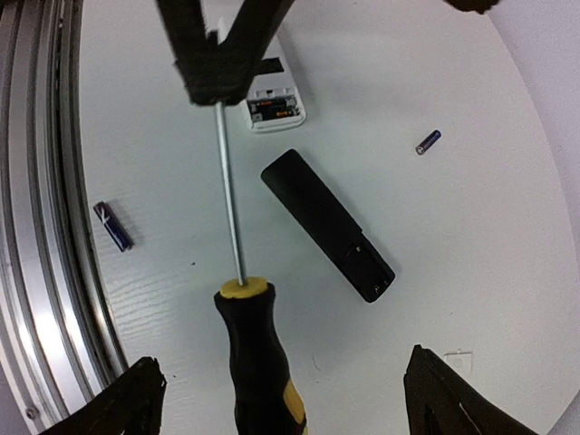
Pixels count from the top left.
camera-to-point (541, 102) distance (centimeters): 43.7
point (454, 147) depth from viewpoint (centimeters): 33.5
depth at point (352, 192) (centimeters): 28.3
distant one of point (258, 149), point (428, 151): point (428, 151)
